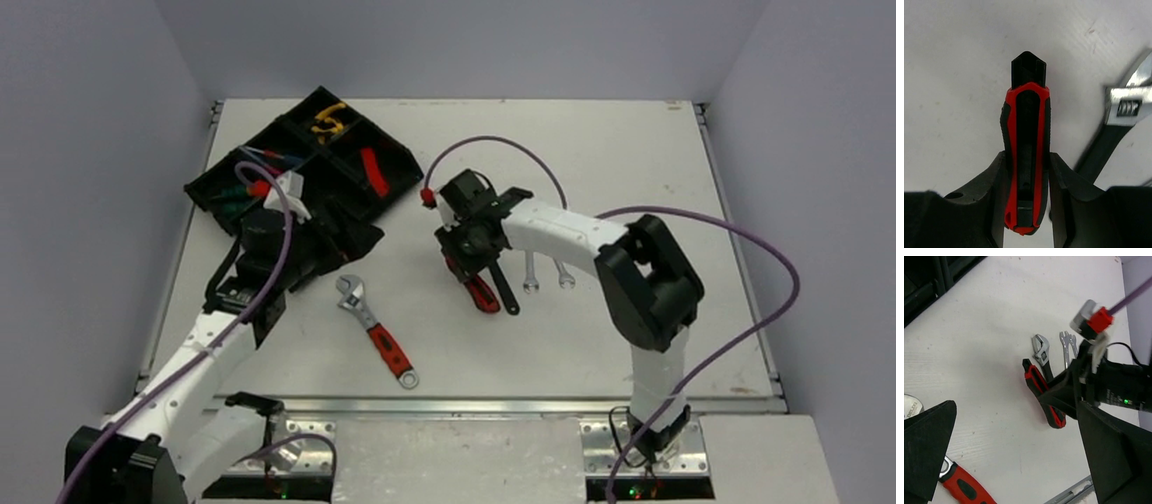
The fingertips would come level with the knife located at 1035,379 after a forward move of 14 cm.
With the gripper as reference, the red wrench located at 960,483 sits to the left.
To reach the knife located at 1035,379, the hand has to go right.
